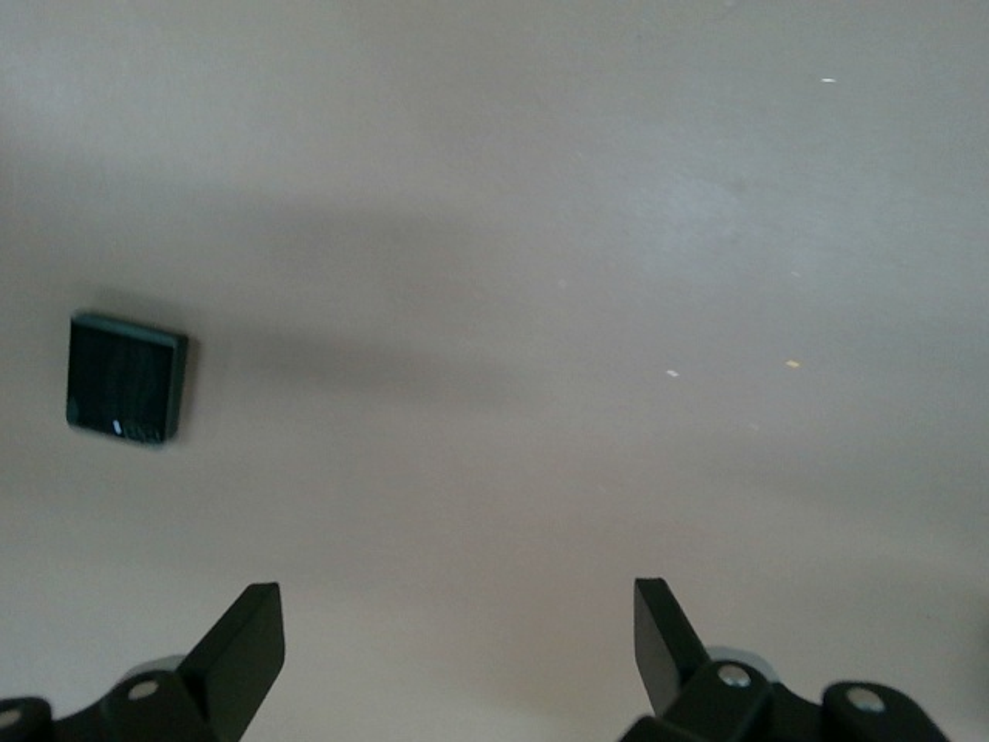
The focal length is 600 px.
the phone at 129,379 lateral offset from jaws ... 23.6 cm left
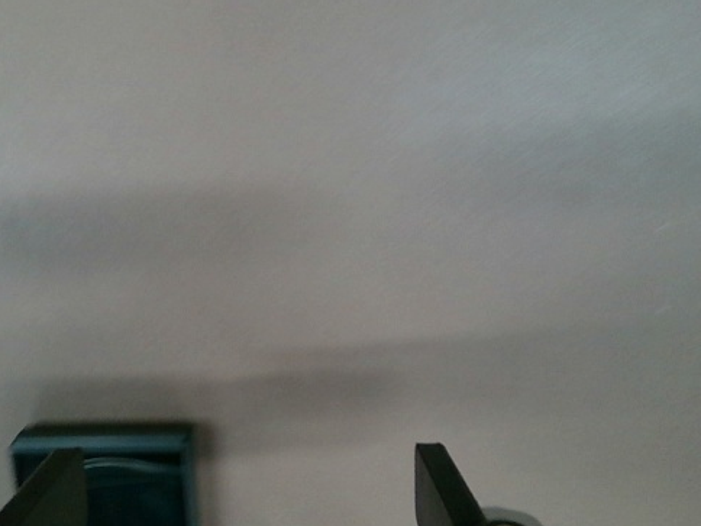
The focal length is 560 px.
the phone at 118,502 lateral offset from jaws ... 5.4 cm left
